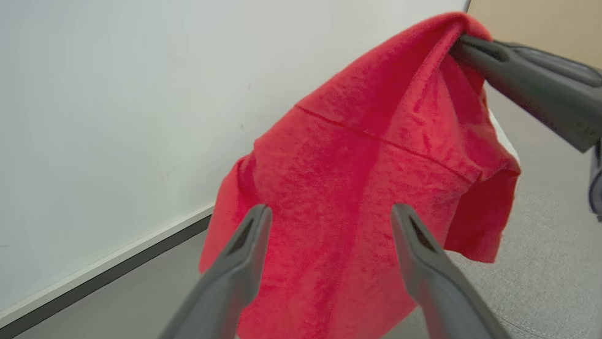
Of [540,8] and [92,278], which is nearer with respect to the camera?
[92,278]

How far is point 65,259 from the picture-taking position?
23.31 inches

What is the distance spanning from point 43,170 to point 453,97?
61.7 centimetres

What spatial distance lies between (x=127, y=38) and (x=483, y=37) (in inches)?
21.68

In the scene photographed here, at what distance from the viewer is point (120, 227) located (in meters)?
0.648

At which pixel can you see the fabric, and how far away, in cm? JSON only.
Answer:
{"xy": [360, 157], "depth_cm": 15.9}

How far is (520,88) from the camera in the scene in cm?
13.8

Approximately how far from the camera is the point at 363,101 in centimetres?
15.3

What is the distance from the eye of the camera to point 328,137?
158mm

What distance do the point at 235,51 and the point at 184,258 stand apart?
0.509 metres

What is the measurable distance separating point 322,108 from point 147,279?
2.372ft

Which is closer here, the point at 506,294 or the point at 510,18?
the point at 506,294

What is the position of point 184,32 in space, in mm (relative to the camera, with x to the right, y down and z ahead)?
(-212, -252, 578)

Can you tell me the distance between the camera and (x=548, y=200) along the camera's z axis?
1.435 ft

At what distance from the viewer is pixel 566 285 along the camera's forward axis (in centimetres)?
32.5

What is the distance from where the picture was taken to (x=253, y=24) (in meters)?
0.668

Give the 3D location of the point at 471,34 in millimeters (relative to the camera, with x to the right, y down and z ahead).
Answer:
(85, -68, 145)

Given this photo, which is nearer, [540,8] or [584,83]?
[584,83]
